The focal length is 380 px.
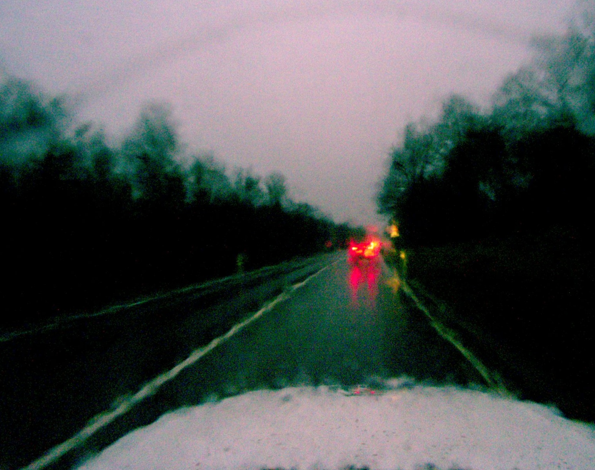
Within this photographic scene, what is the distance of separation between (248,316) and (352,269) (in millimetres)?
18662

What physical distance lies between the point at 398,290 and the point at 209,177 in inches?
949

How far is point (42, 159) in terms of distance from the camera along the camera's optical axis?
20.5 metres

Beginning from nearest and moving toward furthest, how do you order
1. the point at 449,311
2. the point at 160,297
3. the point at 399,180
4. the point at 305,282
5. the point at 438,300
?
the point at 449,311, the point at 438,300, the point at 160,297, the point at 305,282, the point at 399,180

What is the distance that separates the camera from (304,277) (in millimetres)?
15847

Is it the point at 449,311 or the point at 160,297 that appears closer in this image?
the point at 449,311

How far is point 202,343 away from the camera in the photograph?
5.99m

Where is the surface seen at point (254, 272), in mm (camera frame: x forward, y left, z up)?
(22109, 2328, -2136)

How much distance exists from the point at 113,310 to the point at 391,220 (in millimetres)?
28187

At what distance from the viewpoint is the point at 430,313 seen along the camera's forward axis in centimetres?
758

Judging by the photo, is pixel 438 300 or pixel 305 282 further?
pixel 305 282

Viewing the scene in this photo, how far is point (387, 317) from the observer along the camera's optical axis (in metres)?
34.0

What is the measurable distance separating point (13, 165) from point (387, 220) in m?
26.2

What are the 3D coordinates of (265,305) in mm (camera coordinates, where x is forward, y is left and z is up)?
(9238, 706, -1686)

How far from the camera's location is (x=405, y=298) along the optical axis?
111 feet

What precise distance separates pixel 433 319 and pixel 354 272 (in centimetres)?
1864

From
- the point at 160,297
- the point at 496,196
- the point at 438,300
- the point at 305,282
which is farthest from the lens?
the point at 496,196

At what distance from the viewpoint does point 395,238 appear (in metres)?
34.5

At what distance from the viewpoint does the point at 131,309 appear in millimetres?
10543

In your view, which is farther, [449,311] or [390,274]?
[390,274]

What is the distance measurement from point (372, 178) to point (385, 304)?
11.7 m

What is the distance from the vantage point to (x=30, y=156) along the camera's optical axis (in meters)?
20.3

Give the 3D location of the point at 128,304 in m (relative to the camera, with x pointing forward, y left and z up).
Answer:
(10.65, 4.32, -1.81)
